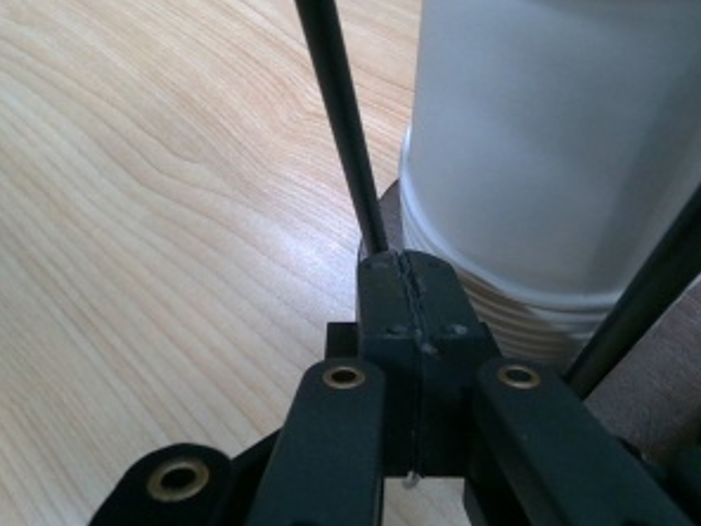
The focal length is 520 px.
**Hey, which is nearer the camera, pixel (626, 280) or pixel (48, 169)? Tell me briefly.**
That's pixel (626, 280).

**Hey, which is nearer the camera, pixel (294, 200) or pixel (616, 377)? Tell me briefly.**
That's pixel (616, 377).

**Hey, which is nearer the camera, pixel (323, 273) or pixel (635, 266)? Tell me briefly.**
That's pixel (635, 266).

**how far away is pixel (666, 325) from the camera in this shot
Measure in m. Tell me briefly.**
0.139 m from the camera.

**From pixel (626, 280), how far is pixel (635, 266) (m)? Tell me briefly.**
About 0.003 m apart.

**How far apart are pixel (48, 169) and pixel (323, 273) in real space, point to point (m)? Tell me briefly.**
Straight line: 0.137 m.

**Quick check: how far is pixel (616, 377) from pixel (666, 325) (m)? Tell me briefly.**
My estimate is 0.021 m.

